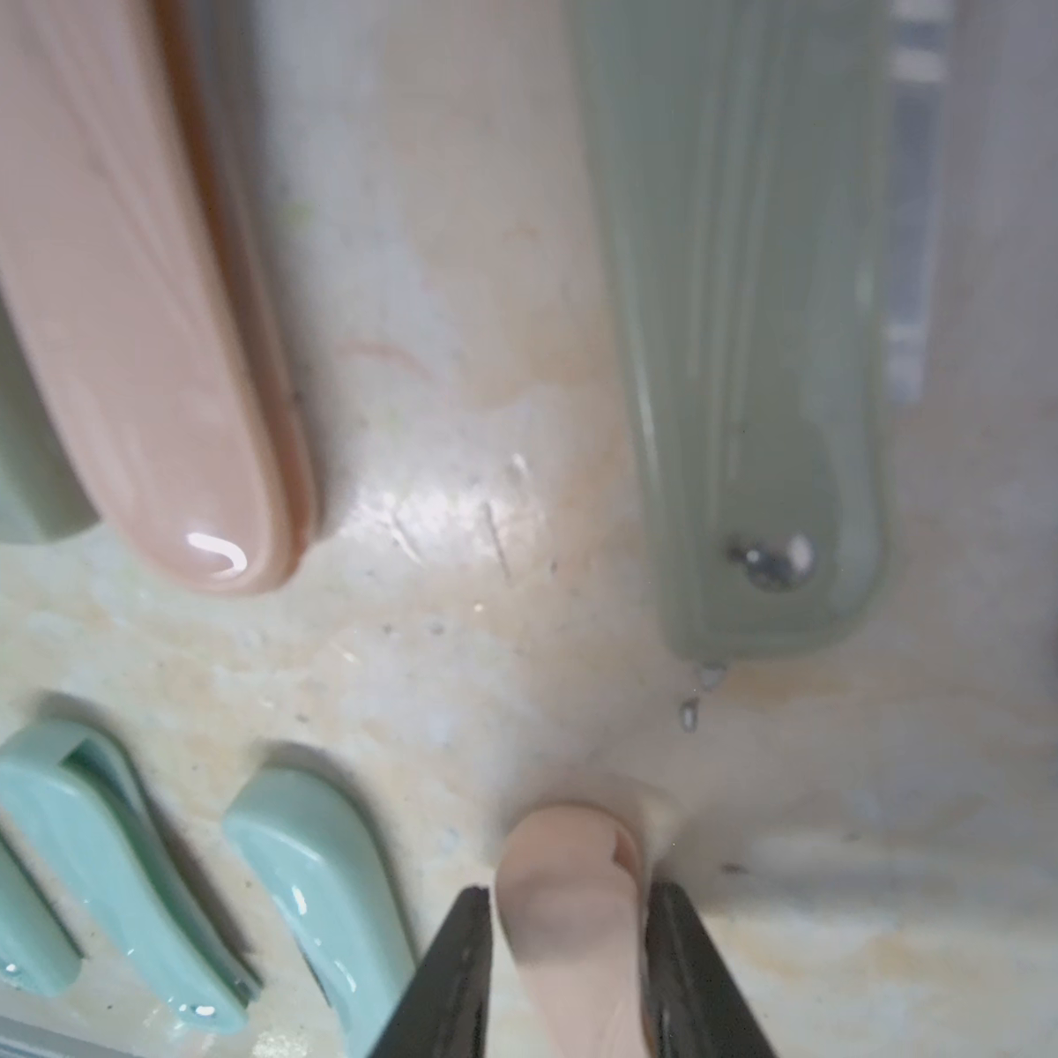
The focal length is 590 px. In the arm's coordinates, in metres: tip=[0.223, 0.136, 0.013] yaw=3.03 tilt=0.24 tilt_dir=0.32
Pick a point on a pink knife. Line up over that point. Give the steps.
Pink knife: pixel (553, 851)
Where the gripper would land: (579, 898)
Offset right in the picture: about -0.004 m
Offset up in the picture: about 0.014 m
Picture right, in the arm's axes = (cos(yaw), sin(yaw)) = (cos(3.03), sin(3.03)) = (-0.994, 0.111)
Picture up, in the arm's axes = (-sin(yaw), cos(yaw)) = (-0.111, -0.994)
Move = offset right * picture right + offset up * picture up = -0.004 * (-0.994, 0.111) + 0.014 * (-0.111, -0.994) = (0.002, -0.014) m
New position = tip + move = (0.223, 0.136) + (0.002, -0.014) = (0.225, 0.122) m
Distance to move = sqrt(0.002^2 + (-0.014)^2) = 0.014 m
Already lined up (within 0.02 m)? 0.014 < 0.02, so yes
